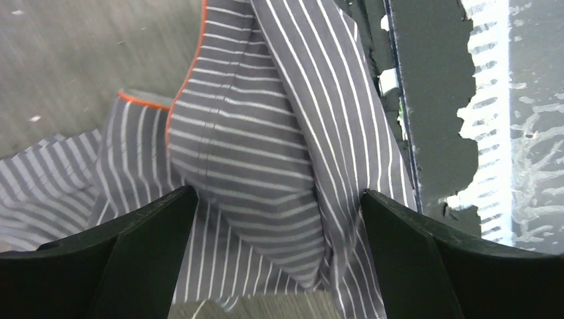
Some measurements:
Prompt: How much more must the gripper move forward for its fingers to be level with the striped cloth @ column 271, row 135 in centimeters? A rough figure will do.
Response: 1 cm

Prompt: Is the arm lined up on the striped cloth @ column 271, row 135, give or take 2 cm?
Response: no

